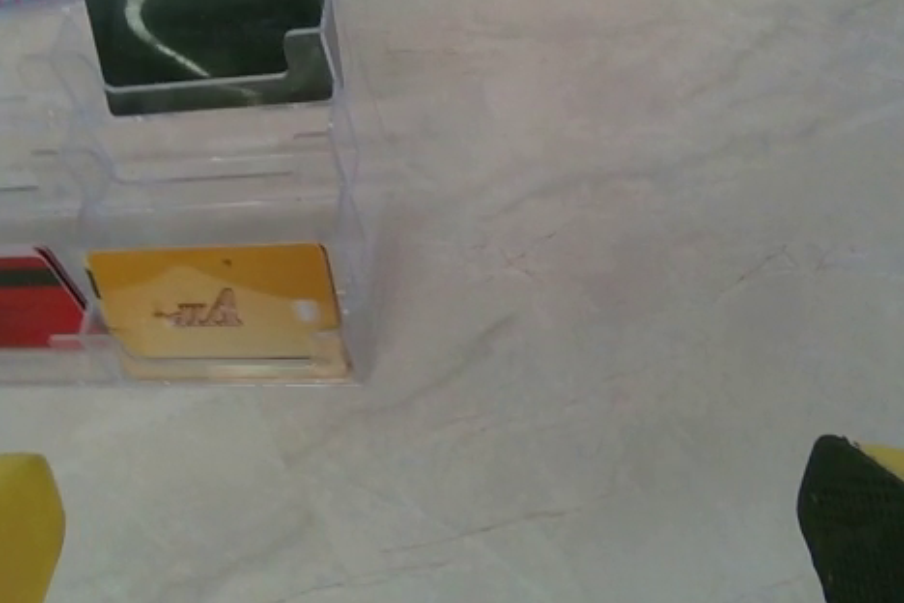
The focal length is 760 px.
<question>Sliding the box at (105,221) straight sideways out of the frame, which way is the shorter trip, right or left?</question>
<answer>left</answer>
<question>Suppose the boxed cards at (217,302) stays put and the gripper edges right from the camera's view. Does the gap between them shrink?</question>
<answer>no</answer>
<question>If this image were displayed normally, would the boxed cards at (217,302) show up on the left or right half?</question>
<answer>left</answer>
